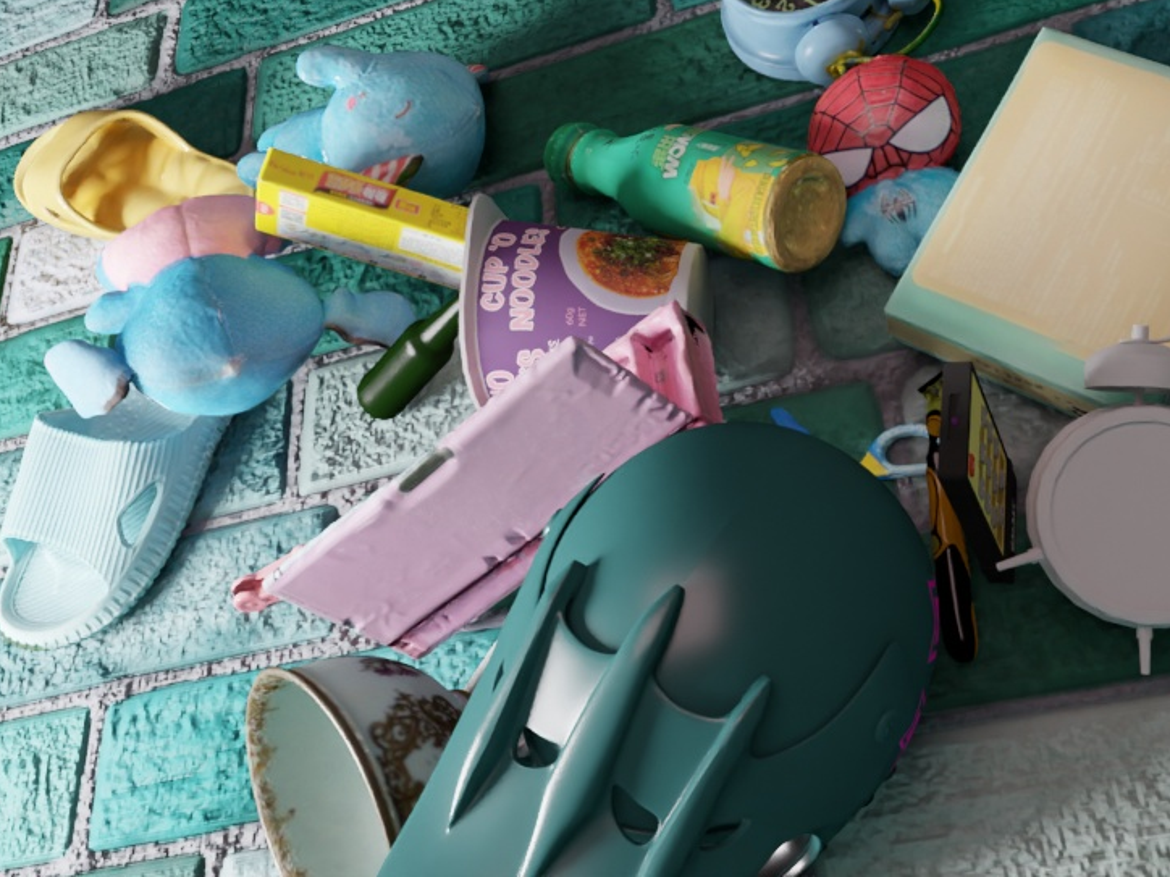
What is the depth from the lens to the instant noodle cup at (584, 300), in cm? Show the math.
Edge pixels: (460, 306), (710, 306)
Physical size parallel to the image plane: about 14.2 cm
Apparent size = 710 - 460 = 250 px
Focal length: about 1480 px
Distance from the camera = focal length * physical size / apparent size = 1480 * 14.2 / 250 = 84.1 cm
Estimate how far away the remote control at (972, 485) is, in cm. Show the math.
Edge pixels: (941, 390), (1011, 574)
Physical size parallel to the image plane: about 9.2 cm
Apparent size = sqrt((1011 - 941)^2 + (574 - 390)^2) = 197 px
Distance from the camera = focal length * physical size / apparent size = 1480 * 9.2 / 197 = 69.1 cm
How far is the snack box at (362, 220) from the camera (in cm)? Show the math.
Edge pixels: (255, 187), (465, 248)
Physical size parallel to the image plane: about 13.5 cm
Apparent size = sqrt((465 - 255)^2 + (248 - 187)^2) = 219 px
Distance from the camera = focal length * physical size / apparent size = 1480 * 13.5 / 219 = 91.2 cm
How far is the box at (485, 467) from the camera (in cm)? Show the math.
Edge pixels: (258, 610), (675, 304)
Physical size parallel to the image plane: about 26.6 cm
Apparent size = sqrt((675 - 258)^2 + (610 - 304)^2) = 517 px
Distance from the camera = focal length * physical size / apparent size = 1480 * 26.6 / 517 = 76.1 cm
